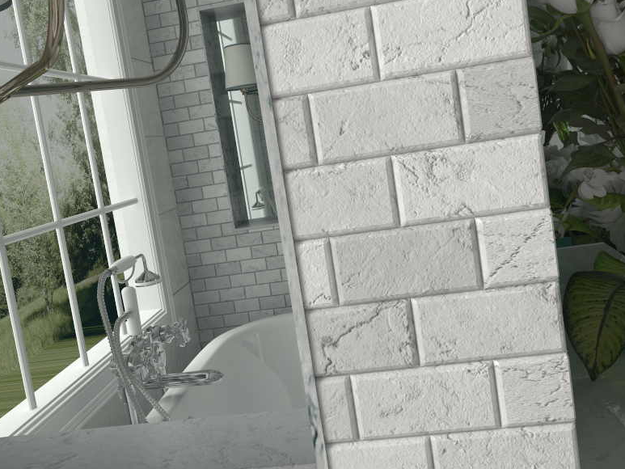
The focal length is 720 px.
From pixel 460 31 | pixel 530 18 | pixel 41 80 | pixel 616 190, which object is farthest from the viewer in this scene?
pixel 616 190

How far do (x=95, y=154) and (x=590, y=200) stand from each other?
0.72 meters

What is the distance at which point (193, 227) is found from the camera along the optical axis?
866 mm

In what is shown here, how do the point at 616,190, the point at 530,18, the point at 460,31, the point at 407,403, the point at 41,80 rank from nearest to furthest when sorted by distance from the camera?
the point at 460,31 → the point at 407,403 → the point at 41,80 → the point at 530,18 → the point at 616,190

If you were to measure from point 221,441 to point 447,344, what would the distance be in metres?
0.37

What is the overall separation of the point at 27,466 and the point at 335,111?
0.64m

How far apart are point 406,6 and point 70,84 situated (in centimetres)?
44

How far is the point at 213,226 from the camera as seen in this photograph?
2.83ft

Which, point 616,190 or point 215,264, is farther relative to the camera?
point 616,190

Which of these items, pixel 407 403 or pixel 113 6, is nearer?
pixel 407 403

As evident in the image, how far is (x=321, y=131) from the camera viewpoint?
25.7 inches

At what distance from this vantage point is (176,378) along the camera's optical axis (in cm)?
90

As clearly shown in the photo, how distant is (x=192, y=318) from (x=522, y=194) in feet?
1.43

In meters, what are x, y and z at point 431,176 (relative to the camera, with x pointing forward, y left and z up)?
(0.65, -0.11, 0.05)

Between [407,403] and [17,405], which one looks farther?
[17,405]

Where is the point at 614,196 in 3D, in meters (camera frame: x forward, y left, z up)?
(1.08, -0.45, 0.06)

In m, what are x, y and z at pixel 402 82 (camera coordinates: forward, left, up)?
(0.64, -0.08, 0.14)

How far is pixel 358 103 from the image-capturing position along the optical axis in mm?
646

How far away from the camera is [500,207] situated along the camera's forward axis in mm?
648

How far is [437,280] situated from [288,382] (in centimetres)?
30

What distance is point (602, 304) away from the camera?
3.59 ft

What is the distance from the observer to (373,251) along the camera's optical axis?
664 millimetres

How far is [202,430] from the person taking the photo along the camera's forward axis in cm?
90
